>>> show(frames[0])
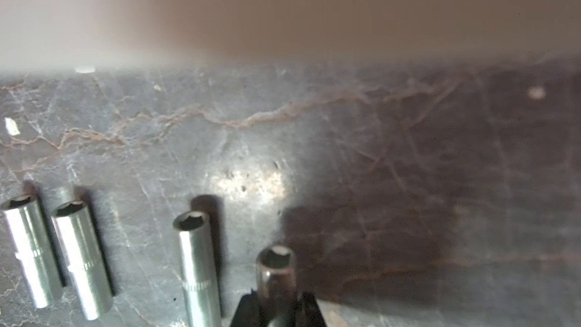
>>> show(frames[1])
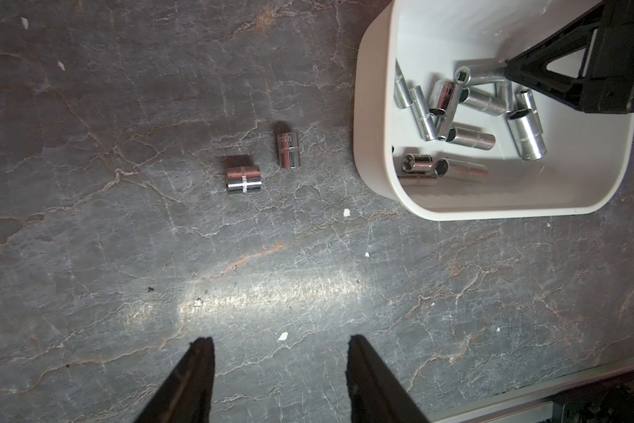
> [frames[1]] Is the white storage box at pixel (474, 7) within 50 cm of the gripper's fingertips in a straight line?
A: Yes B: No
A
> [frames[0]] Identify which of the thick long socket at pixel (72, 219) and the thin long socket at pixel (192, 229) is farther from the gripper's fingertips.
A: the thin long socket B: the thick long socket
B
